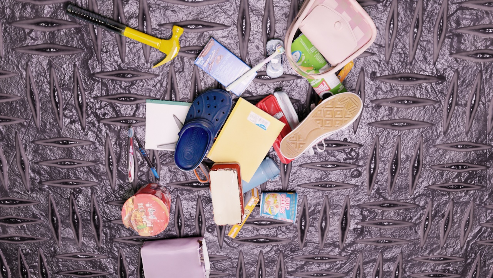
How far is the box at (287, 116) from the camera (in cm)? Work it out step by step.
Opposite edges: (264, 97), (292, 159)
Real size: about 18.9 cm
Size in pixels = sqrt((292 - 264)^2 + (159 - 97)^2) = 68 px
Focal length: about 350 px
Depth = focal length * real size / size in pixels = 350 * 18.9 / 68 = 97.3 cm
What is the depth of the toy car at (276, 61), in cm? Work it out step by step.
Opposite edges: (274, 39), (274, 78)
Real size: about 10.6 cm
Size in pixels = 78 - 39 = 39 px
Depth = focal length * real size / size in pixels = 350 * 10.6 / 39 = 95.1 cm
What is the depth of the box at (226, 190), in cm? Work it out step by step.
Opposite edges: (223, 162), (229, 225)
Real size: about 17.6 cm
Size in pixels = sqrt((229 - 223)^2 + (225 - 162)^2) = 63 px
Depth = focal length * real size / size in pixels = 350 * 17.6 / 63 = 97.8 cm
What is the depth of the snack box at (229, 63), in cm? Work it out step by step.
Opposite edges: (202, 49), (249, 84)
Real size: about 16.1 cm
Size in pixels = sqrt((249 - 202)^2 + (84 - 49)^2) = 59 px
Depth = focal length * real size / size in pixels = 350 * 16.1 / 59 = 95.5 cm
